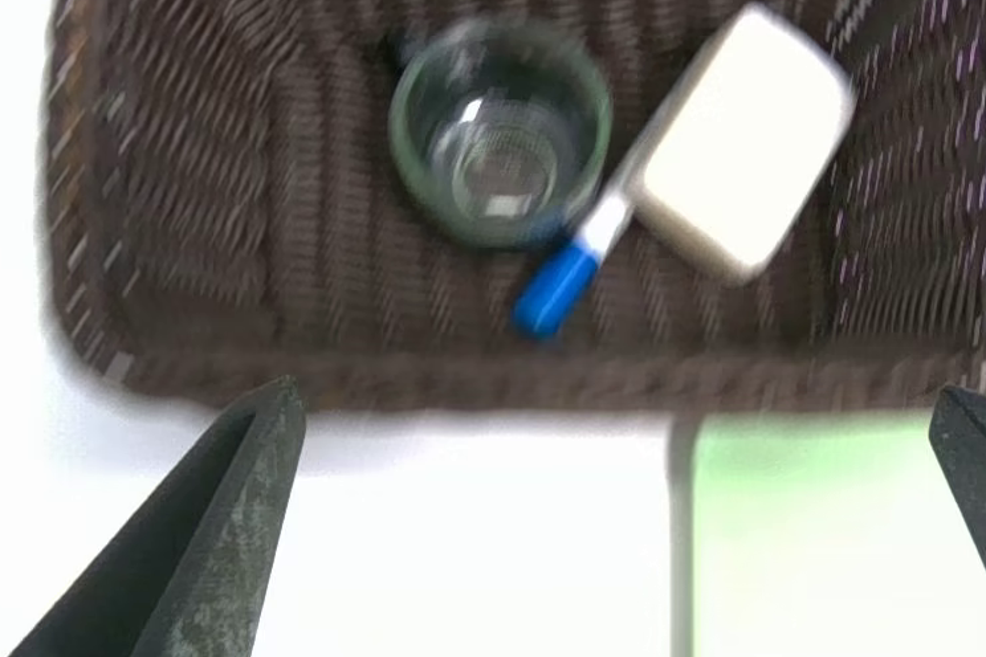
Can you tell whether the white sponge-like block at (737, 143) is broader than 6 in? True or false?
False
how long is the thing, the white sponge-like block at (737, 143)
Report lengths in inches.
3.8
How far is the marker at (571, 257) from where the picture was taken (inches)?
13.1
